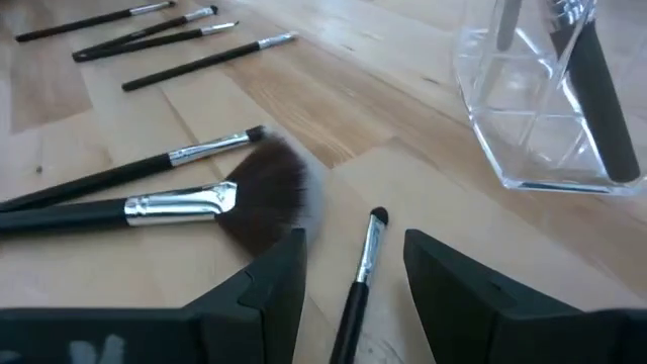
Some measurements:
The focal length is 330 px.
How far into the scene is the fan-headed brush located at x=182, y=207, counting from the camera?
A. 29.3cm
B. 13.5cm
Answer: B. 13.5cm
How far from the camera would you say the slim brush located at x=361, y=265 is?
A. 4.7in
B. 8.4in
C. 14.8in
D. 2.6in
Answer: A. 4.7in
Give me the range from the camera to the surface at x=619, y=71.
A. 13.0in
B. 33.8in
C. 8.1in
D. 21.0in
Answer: C. 8.1in
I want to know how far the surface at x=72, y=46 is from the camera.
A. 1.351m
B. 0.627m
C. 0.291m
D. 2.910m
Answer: C. 0.291m
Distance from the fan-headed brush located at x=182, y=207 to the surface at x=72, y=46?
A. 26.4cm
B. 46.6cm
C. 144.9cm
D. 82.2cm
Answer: A. 26.4cm
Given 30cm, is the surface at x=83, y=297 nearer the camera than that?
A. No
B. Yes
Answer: B. Yes
